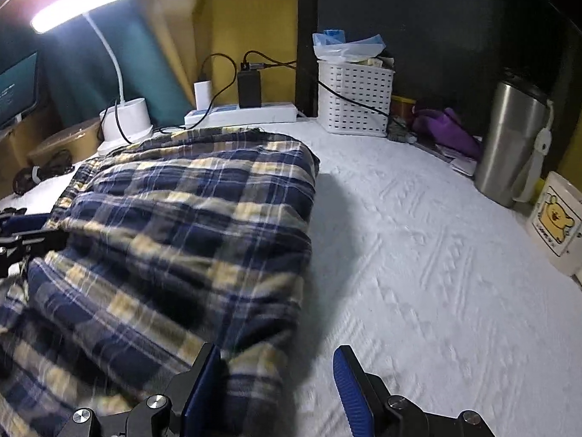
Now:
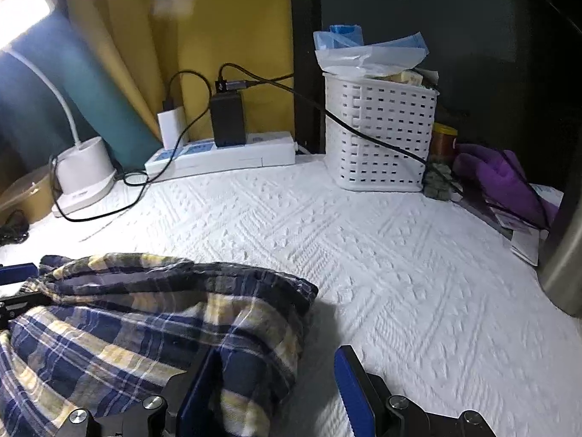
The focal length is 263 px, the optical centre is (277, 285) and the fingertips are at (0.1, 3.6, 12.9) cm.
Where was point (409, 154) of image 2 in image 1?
[375, 110]
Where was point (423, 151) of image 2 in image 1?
[385, 109]
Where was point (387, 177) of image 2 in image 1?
[360, 126]
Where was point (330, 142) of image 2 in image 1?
[321, 104]
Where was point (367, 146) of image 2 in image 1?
[346, 105]
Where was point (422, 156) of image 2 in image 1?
[385, 112]
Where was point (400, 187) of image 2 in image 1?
[370, 133]
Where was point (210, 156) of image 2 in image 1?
[235, 113]
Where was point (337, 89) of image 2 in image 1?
[326, 69]
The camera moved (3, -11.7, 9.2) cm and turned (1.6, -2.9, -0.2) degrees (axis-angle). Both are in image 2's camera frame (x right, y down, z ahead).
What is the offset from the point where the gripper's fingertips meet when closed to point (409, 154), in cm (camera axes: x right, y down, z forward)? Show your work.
Same point in image 1: (375, 110)
Lens distortion: too large to triangulate
Depth ≈ 19.5 cm
Right of the camera ≈ 12.0 cm
Down from the camera ≈ -12.0 cm
From the fingertips = (right, down, depth) - fingertips = (12.0, -12.0, 19.5) - (0.1, 3.6, 12.9) = (11.9, -15.6, 6.6) cm
Between the fingers? no
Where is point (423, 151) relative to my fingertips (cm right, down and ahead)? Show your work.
Same point in image 1: (385, 109)
Lens distortion: too large to triangulate
Depth ≈ 20.3 cm
Right of the camera ≈ 14.3 cm
Down from the camera ≈ -13.2 cm
From the fingertips = (right, down, depth) - fingertips = (14.3, -13.2, 20.3) - (0.1, 3.6, 12.9) = (14.2, -16.8, 7.4) cm
Between the fingers? no
